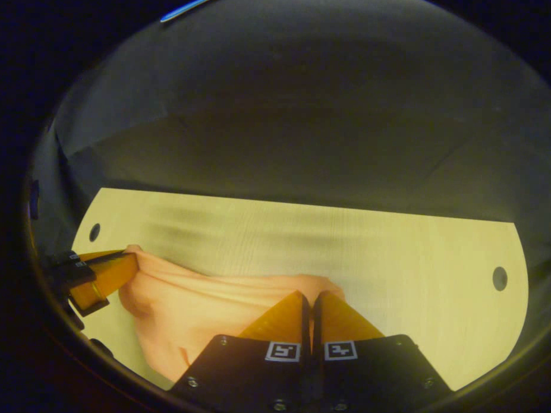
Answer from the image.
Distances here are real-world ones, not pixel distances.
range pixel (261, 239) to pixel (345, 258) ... 4.9 inches
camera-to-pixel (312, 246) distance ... 10.5 inches
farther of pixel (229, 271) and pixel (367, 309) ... pixel (229, 271)
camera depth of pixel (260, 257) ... 10.5 inches
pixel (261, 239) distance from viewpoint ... 11.3 inches
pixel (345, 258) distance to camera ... 9.7 inches
